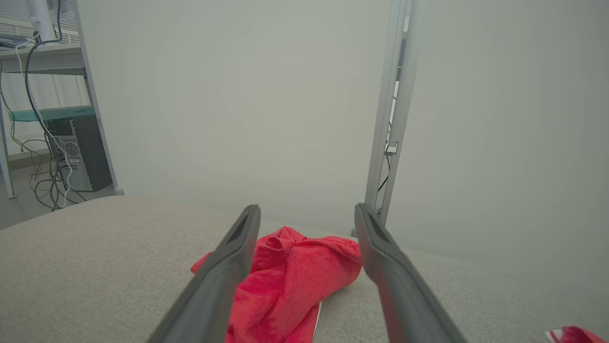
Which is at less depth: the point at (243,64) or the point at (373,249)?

point at (373,249)

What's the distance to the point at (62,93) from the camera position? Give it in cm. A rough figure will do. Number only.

203

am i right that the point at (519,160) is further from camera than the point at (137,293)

yes

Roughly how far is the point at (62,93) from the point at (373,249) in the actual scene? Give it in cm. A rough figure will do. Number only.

308

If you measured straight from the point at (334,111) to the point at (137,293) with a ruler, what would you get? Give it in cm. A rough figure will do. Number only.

55

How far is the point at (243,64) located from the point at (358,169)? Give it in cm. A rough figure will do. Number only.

42

